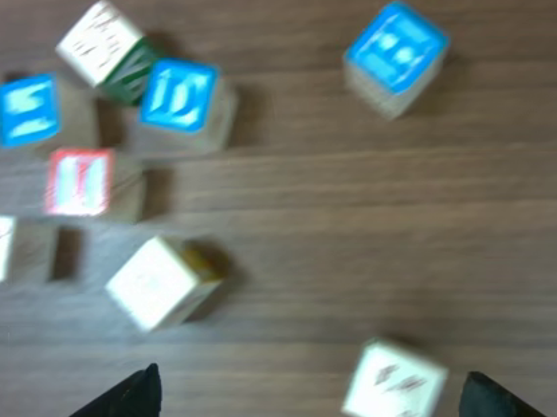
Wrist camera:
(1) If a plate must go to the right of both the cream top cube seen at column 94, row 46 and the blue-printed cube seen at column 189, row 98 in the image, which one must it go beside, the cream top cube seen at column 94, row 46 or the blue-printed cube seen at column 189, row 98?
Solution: the blue-printed cube
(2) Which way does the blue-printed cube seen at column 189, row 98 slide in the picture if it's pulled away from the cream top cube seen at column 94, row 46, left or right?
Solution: right
